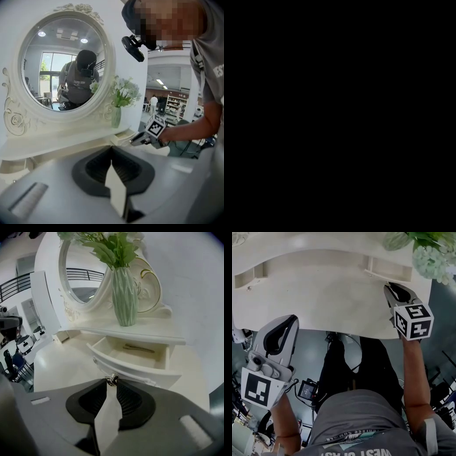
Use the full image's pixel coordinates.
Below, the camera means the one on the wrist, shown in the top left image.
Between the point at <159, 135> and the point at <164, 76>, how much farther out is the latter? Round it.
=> The gap is 305cm.
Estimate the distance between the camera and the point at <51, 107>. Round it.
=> 26cm, roughly.
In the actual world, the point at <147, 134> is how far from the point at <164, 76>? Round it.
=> 484cm or so.
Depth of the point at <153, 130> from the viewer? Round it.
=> Looks like 25cm.
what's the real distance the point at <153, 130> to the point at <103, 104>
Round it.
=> It comes to 31cm.
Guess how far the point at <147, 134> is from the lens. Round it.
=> The camera is 29cm from the point at <147, 134>.
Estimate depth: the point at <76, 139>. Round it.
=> Maybe 28cm.
